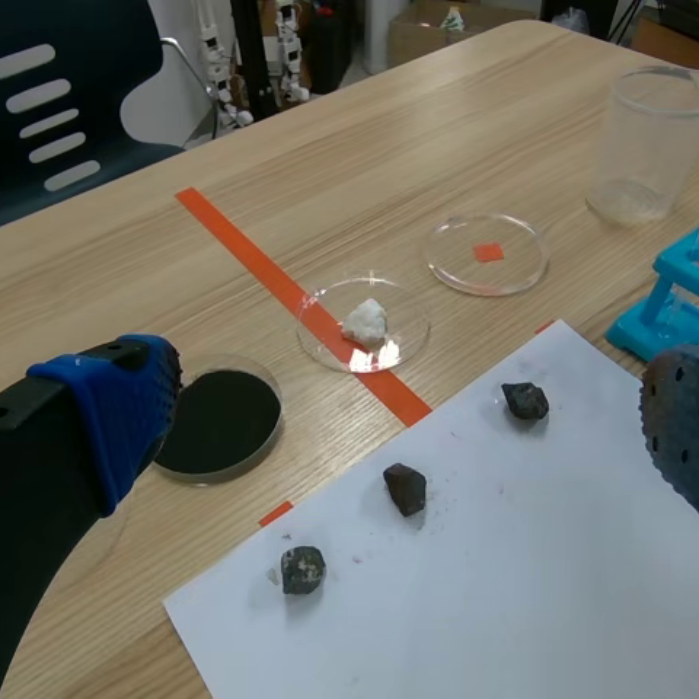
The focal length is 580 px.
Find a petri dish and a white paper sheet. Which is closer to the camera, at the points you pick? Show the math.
Petri dish: pixel (481, 254), depth ≈ 43.7 cm
White paper sheet: pixel (555, 574), depth ≈ 27.9 cm
Compare the depths: 27.9 < 43.7
Answer: white paper sheet
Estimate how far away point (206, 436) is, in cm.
33.8
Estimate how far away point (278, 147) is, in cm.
55.6
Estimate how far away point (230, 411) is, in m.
0.348
